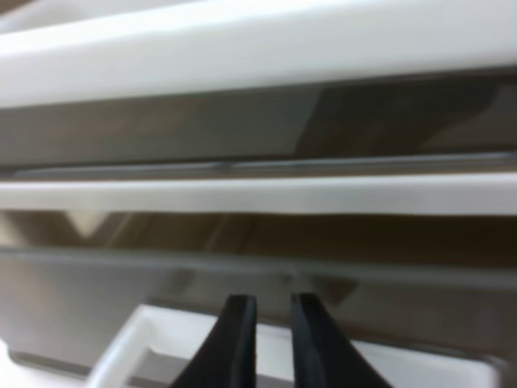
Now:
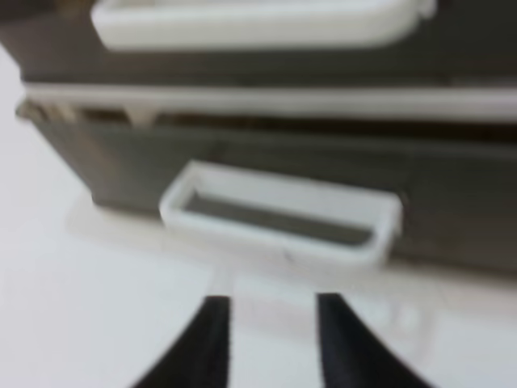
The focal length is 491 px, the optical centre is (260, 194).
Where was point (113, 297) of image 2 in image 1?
out of view
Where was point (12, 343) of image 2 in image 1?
out of view
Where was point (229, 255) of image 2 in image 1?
out of view
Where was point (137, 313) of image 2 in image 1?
out of view
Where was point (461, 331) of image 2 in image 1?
out of view
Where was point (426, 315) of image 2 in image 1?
out of view
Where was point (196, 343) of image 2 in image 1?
on the gripper
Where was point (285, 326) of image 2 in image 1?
out of view
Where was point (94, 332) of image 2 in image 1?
out of view
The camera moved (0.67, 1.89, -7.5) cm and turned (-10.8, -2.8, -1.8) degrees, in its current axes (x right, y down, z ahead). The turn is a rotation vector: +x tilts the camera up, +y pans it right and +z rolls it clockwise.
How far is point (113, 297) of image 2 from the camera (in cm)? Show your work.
Same point in image 1: out of view, so can't triangulate
Estimated depth ≈ 26.6 cm
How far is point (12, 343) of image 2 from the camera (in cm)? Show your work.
Same point in image 1: out of view, so can't triangulate
Estimated depth ≈ 26.4 cm
